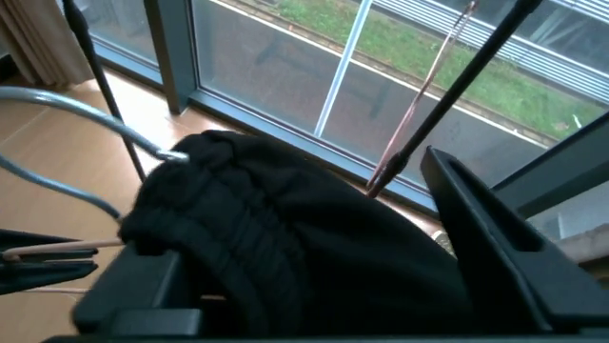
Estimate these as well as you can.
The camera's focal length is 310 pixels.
depth to pixel (477, 95) - 3 ft.
estimated 3D distance, pixel (297, 66) to pixel (163, 94) - 3 ft.
pixel (26, 304) distance to camera - 3 ft.
pixel (257, 104) ↔ pixel (26, 304) distance - 4 ft.
pixel (330, 149) depth estimate - 5 ft.
closer: pixel (297, 66) or pixel (257, 104) - Pixel (297, 66).
